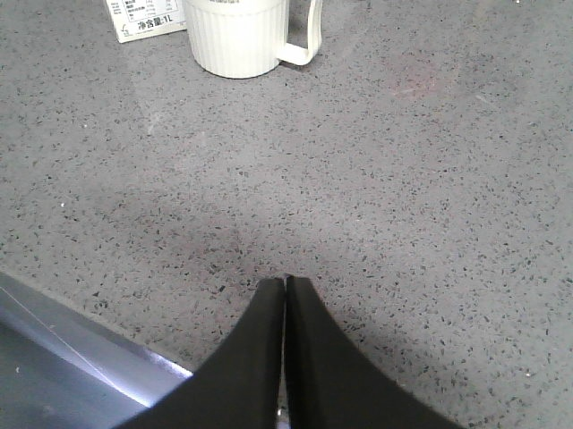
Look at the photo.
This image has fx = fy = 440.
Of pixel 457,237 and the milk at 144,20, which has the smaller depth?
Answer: Looks like pixel 457,237.
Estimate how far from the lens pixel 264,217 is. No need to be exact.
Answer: The depth is 262 mm.
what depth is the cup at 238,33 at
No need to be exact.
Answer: About 307 mm.
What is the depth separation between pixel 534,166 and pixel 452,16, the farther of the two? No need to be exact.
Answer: Looks like 102 mm.
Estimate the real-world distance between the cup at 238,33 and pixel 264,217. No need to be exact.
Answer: Estimated: 135 mm.
